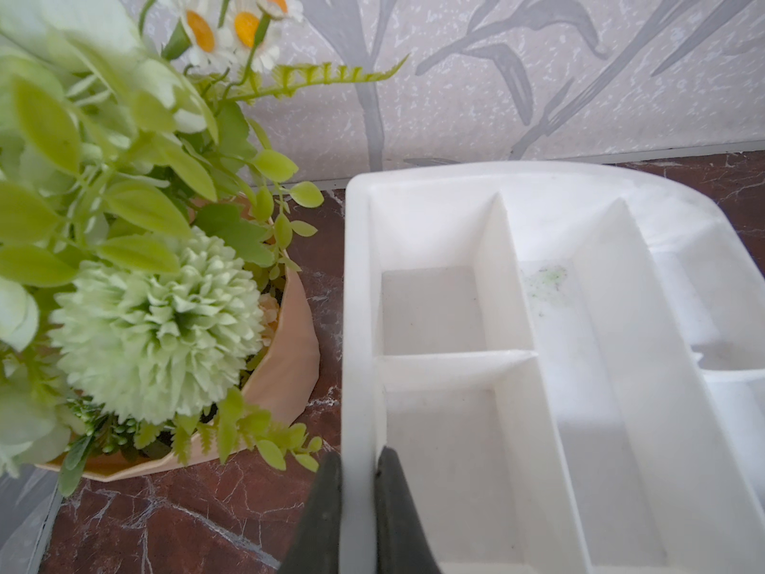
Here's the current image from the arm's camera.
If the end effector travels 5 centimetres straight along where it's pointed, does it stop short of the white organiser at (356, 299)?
no
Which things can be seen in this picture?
A white divided tray, an arrangement of flowers and leaves in a peach-coloured container, dark gripper fingers, a reddish-brown marbled surface and a patterned wall.
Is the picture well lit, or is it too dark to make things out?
It is lit well enough to make everything out, with soft, even light.
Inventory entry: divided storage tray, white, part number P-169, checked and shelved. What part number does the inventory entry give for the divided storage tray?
The part number is P-169.
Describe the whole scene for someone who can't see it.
A white tray with several empty compartments sits on a reddish-brown marbled surface, with dark gripper fingers at its near edge. To its left is an arrangement of pale green and white flowers with leaves in a peach-coloured container. Behind them is a light wall with a grey leaf pattern.
